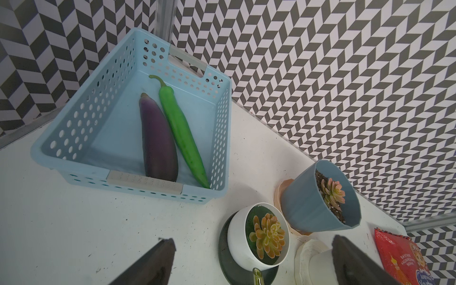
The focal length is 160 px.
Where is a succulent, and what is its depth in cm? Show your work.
Pixel: (268, 235)
Edges: (253, 241), (281, 229)
Size in pixels = √((281 - 253)² + (241 - 229)²) = 30 px
Actual size ≈ 5.4 cm
Distance from the camera = focal length · actual size / size in pixels = 160 · 5.4 / 30 = 28.8 cm
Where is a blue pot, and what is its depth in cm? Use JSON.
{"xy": [307, 214], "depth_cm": 32.4}
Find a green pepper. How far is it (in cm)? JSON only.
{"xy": [173, 112], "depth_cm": 35.0}
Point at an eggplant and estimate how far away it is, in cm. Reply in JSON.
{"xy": [159, 146], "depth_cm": 28.4}
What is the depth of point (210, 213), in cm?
31.3
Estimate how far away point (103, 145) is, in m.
0.277
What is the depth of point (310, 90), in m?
0.457
